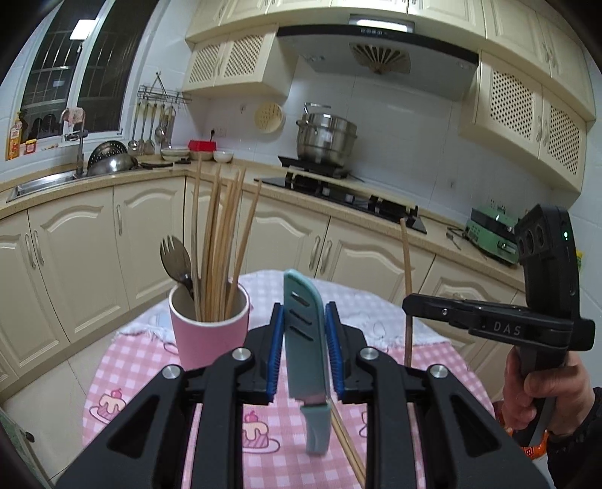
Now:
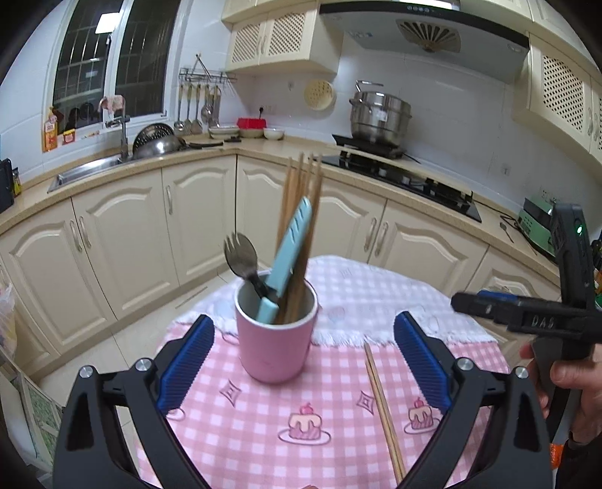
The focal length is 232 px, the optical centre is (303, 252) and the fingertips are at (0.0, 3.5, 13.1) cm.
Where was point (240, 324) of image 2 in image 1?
[175, 325]
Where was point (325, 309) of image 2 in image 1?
[264, 318]
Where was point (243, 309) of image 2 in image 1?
[177, 309]
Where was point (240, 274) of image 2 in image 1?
[176, 278]
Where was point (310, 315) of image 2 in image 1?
[242, 314]
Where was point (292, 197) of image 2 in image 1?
[212, 206]
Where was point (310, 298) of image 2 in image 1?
[242, 298]
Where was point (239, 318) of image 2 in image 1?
[174, 318]
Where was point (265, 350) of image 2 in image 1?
[200, 350]
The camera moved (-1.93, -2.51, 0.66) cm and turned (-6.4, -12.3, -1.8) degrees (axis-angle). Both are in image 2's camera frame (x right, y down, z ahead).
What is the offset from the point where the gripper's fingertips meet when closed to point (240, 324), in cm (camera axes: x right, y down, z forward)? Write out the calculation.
In image 1: (175, 325)
Lens distortion: too large to triangulate
Depth ≈ 20.1 cm
Right of the camera ≈ -5.8 cm
Down from the camera ≈ 6.7 cm
Offset = (right, down, depth) - fingertips = (-5.8, 6.7, 20.1) - (0.0, 3.5, 13.1) = (-5.8, 3.2, 7.0) cm
Is that point where the fingertips would close? no
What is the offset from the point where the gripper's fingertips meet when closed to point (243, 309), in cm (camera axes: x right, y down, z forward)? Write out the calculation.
In image 1: (177, 309)
Lens distortion: too large to triangulate
Depth ≈ 21.7 cm
Right of the camera ≈ -5.8 cm
Down from the camera ≈ 5.6 cm
Offset = (right, down, depth) - fingertips = (-5.8, 5.6, 21.7) - (0.0, 3.5, 13.1) = (-5.8, 2.1, 8.6) cm
Is that point where the fingertips would close? no
